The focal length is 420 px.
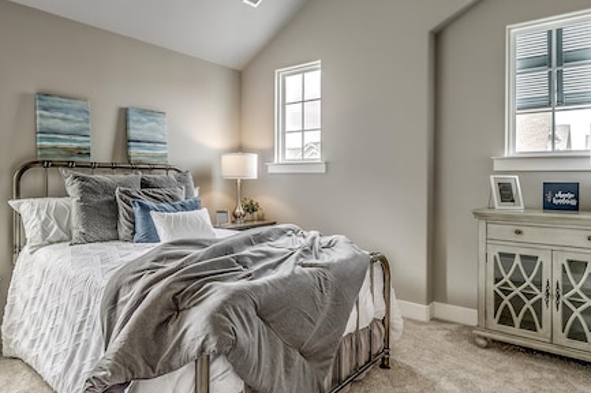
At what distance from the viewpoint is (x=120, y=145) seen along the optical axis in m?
3.65

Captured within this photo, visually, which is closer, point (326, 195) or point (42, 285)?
point (42, 285)

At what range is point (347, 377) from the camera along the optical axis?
2416 mm

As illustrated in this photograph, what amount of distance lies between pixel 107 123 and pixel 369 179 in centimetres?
242

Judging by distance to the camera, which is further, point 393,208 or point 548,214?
point 393,208

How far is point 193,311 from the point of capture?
1569 millimetres

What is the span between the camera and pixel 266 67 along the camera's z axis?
15.4 feet

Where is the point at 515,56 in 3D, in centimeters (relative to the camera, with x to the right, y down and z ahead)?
(170, -111, 355)

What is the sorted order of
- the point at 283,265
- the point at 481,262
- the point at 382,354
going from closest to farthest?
1. the point at 283,265
2. the point at 382,354
3. the point at 481,262

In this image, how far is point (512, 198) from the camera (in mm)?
3296

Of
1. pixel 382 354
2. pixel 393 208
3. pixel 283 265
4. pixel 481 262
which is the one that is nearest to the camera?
pixel 283 265

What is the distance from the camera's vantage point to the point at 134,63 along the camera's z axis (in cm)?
374

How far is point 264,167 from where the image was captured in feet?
15.6

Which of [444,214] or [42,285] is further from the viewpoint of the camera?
[444,214]

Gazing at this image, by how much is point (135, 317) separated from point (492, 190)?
9.48 ft

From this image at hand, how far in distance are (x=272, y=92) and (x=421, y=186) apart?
1.92 meters

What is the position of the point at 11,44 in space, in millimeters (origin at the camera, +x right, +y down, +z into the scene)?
(-2104, -1131, 2852)

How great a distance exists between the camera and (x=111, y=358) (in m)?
1.42

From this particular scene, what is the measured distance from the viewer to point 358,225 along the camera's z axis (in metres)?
4.13

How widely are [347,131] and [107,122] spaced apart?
7.29ft

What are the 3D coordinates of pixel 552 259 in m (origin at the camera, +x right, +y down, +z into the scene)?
(1.64, 0.40, 3.03)

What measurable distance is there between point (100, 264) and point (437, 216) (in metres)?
2.83

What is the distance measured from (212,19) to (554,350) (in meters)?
3.72
